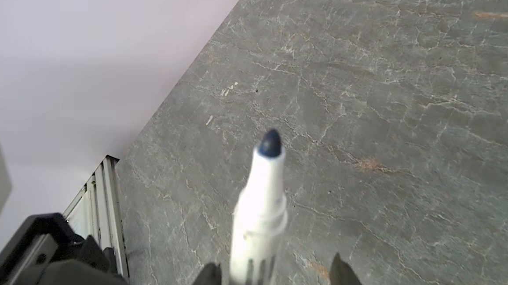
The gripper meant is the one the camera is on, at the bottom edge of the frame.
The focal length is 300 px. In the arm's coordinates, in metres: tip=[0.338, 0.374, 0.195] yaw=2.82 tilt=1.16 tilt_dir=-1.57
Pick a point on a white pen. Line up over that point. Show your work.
White pen: at (260, 216)
Where the gripper would land: (272, 279)
Offset right in the picture ≈ 0.019 m, after correcting for the viewing angle (in raw pixels, the point is left of the landing spot)
Offset up in the picture ≈ 0.009 m
Picture right, in the arm's axes = (cos(yaw), sin(yaw)) = (cos(2.82), sin(2.82)) = (-0.949, 0.316)
Picture up, in the arm's axes = (-sin(yaw), cos(yaw)) = (-0.316, -0.949)
Move = offset right * picture right + offset up * picture up = 0.019 * (-0.949, 0.316) + 0.009 * (-0.316, -0.949) = (-0.021, -0.003) m
Goal = tip + move = (0.338, 0.374) + (-0.021, -0.003) = (0.317, 0.371) m
Distance to move = sqrt((-0.021)^2 + (-0.003)^2) = 0.021 m
Lined up before the move (within 0.02 m)? 0.021 >= 0.02, so no
